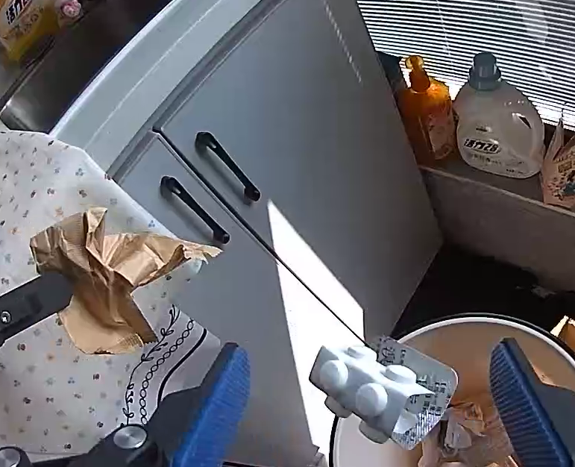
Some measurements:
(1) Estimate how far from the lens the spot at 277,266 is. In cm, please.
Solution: 65.3
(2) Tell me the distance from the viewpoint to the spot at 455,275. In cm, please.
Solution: 108.5
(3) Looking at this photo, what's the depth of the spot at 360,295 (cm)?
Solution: 86.4
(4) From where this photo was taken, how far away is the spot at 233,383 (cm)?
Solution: 11.1
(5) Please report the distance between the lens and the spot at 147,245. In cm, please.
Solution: 21.7
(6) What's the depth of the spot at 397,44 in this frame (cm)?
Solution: 80.7
